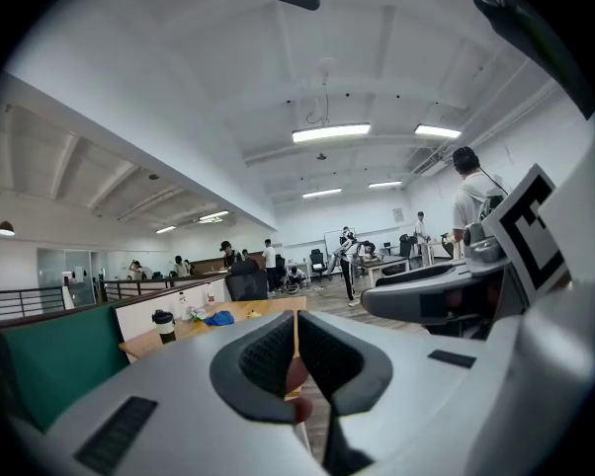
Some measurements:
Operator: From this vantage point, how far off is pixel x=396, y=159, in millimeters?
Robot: Approx. 3766mm.
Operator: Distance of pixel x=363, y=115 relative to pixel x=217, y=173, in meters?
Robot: Approx. 2.863m.
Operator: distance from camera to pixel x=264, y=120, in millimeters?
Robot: Approx. 2197mm.
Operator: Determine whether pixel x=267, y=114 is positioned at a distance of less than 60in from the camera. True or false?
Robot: False.
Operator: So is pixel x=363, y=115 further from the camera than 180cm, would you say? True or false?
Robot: True.
